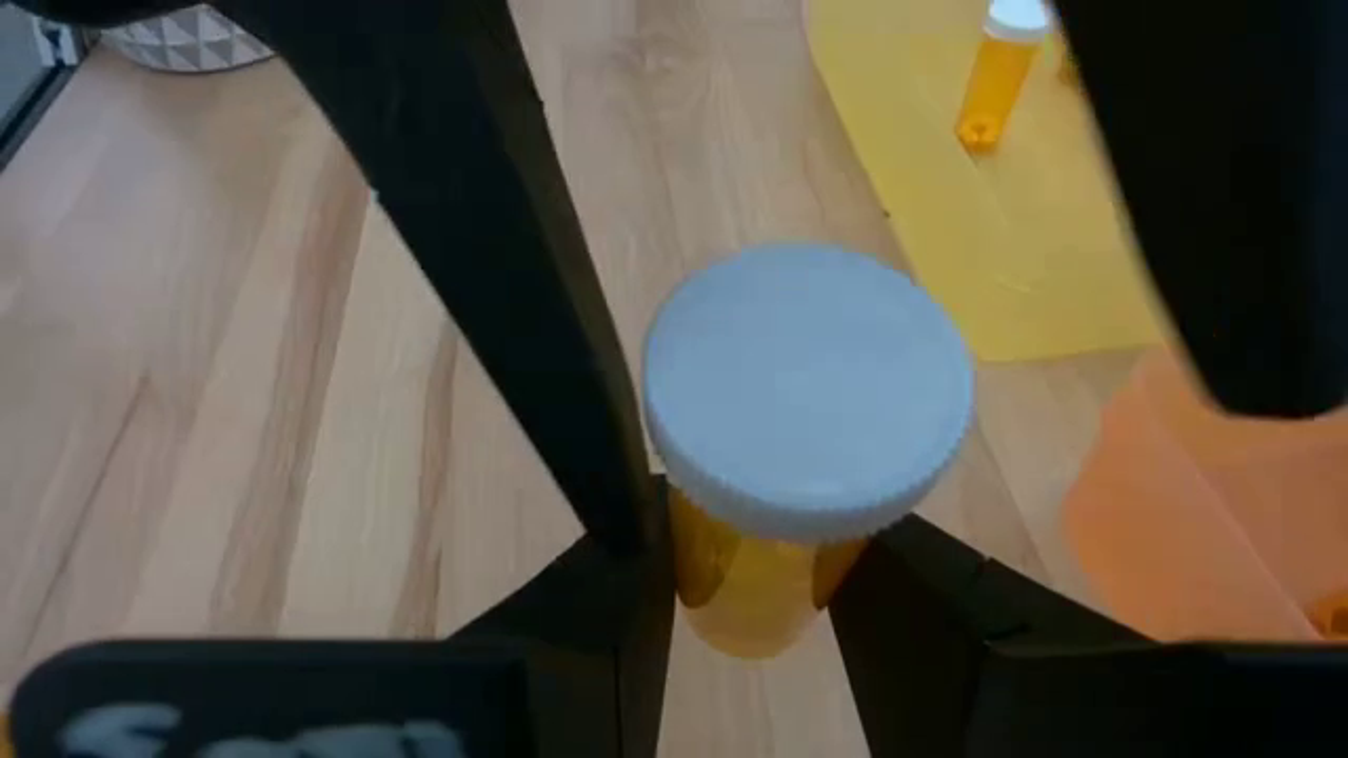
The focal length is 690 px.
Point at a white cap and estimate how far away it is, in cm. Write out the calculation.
Pixel: (811, 369)
Endpoints: (645, 393), (972, 393)
Size in the image = 972 - 645 = 327 px
True size ≈ 2.6 cm
Distance = focal length * true size / size in the image = 690 * 2.6 / 327 = 5.5 cm
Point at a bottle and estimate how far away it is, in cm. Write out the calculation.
Pixel: (984, 118)
Endpoints: (973, 65), (1021, 81)
Size in the image = sqrt((1021 - 973)^2 + (81 - 65)^2) = 51 px
True size ≈ 2.2 cm
Distance = focal length * true size / size in the image = 690 * 2.2 / 51 = 29.8 cm
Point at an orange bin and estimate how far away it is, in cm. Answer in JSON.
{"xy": [1205, 508], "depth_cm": 15.5}
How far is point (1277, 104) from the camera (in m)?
0.05
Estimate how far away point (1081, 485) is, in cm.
20.7
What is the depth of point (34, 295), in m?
0.28
